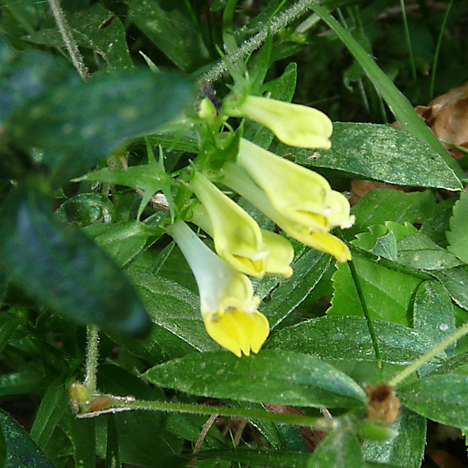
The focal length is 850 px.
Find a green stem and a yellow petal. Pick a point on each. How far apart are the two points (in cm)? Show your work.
Green stem: pixel (231, 412), depth ≈ 8.5 cm
Yellow petal: pixel (237, 330), depth ≈ 8.4 cm
Offset across the image ≈ 0.8 cm
Depth offset = 8.5 - 8.4 = 0.1 cm
Distance = sqrt(offset across the image^2 + depth offset^2) = sqrt(0.8^2 + 0.1^2) = 0.8 cm
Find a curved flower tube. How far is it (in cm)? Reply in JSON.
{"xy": [222, 297], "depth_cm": 8.4}
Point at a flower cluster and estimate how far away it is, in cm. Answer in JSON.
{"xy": [243, 234], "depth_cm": 8.3}
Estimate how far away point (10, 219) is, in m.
0.069
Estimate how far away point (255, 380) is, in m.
0.084
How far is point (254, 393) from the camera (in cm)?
8.2
